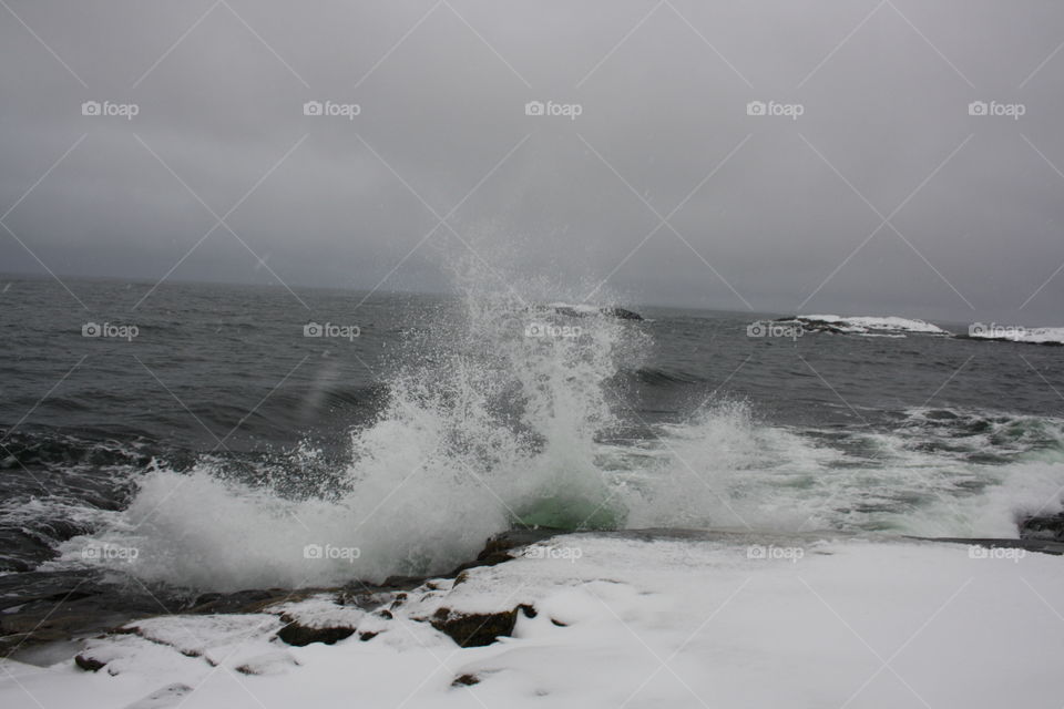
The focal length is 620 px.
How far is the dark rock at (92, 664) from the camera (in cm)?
447.7
